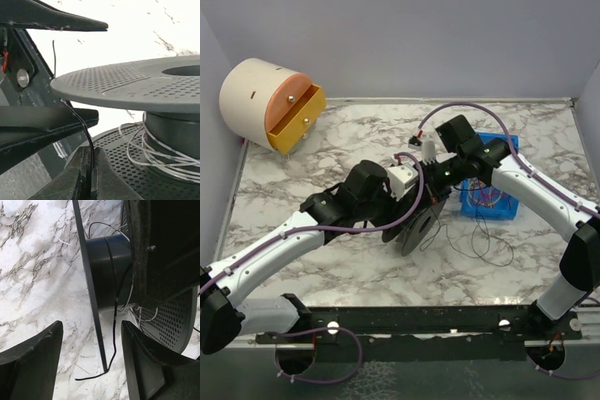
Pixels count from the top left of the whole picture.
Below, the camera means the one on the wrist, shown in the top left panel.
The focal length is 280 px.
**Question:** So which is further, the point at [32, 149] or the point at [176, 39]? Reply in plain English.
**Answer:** My answer is the point at [176, 39].

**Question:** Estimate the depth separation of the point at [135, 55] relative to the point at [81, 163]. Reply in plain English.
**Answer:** 22.4 cm farther.

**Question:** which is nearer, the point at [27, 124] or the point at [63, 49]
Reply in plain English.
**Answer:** That's the point at [27, 124].

